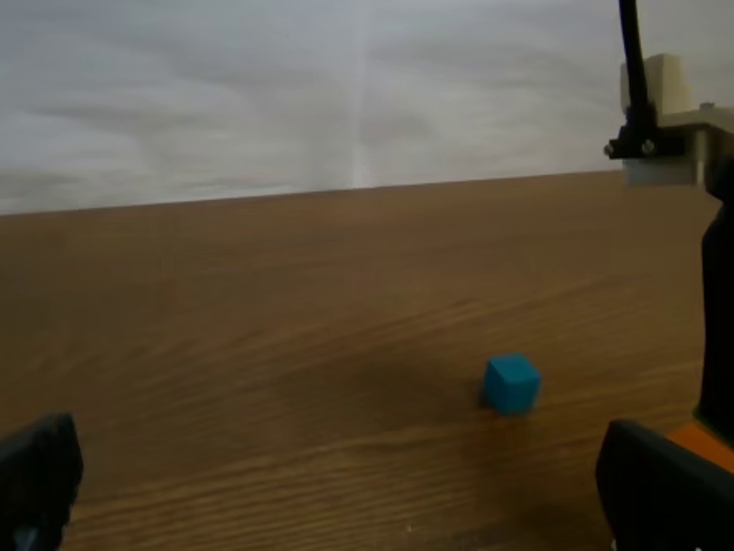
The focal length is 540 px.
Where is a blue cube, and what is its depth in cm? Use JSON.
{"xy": [511, 383], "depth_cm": 35.0}
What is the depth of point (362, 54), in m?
0.612
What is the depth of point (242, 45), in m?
0.569
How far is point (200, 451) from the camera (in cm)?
31.9
